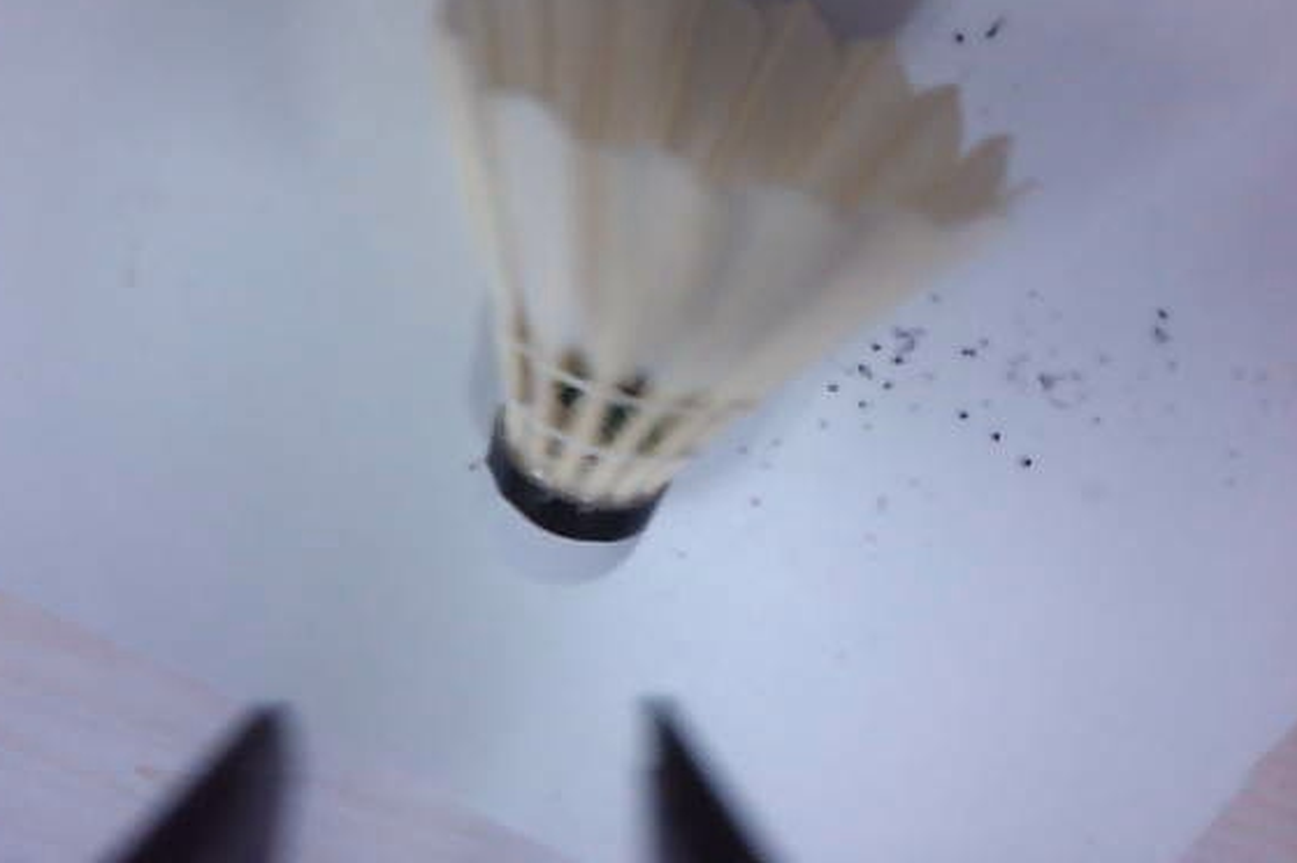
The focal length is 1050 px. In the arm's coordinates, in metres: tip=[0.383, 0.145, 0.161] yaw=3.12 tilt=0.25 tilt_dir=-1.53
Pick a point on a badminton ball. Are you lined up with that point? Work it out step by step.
Badminton ball: at (657, 196)
Going straight down, the gripper lands at: (520, 476)
Error right in the image ≈ 0.016 m
Error up in the image ≈ 0.042 m
Image right, in the arm's axes = (cos(yaw), sin(yaw)) = (cos(3.12), sin(3.12)) = (-1.000, 0.022)
Image up, in the arm's axes = (-sin(yaw), cos(yaw)) = (-0.022, -1.000)
Move = error right * image right + error up * image up = 0.016 * (-1.000, 0.022) + 0.042 * (-0.022, -1.000) = (-0.017, -0.042) m
Target = tip + move = (0.383, 0.145) + (-0.017, -0.042) = (0.366, 0.103) m
Distance to move = sqrt((-0.017)^2 + (-0.042)^2) = 0.045 m
Lined up (within 0.02 m)? 0.045 >= 0.02, so no
